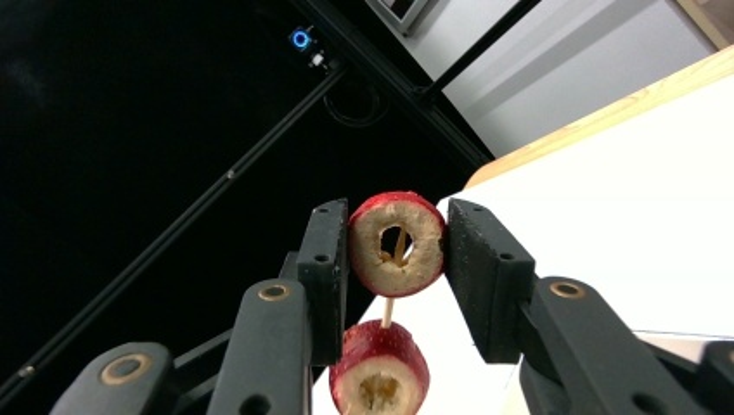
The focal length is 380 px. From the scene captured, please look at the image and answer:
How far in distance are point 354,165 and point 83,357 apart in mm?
1076

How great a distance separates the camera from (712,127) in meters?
0.26

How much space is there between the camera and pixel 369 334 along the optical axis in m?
0.11

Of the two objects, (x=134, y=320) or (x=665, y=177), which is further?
(x=134, y=320)

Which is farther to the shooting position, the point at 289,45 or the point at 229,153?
the point at 289,45

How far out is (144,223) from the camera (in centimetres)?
120.1

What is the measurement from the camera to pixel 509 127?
172.2cm

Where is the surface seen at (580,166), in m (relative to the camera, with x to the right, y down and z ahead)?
(0.209, -0.039, 0.364)

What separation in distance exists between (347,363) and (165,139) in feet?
4.49

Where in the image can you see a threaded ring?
(376, 370)

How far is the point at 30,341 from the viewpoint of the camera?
41.58 inches

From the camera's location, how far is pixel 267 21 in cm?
148.5

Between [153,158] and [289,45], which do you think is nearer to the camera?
[153,158]

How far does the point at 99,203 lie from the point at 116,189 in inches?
2.50

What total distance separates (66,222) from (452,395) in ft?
4.25

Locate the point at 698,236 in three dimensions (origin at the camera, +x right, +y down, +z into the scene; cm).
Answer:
(18.7, 1.6, 21.0)

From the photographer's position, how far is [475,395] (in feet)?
0.85

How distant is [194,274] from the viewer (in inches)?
48.34
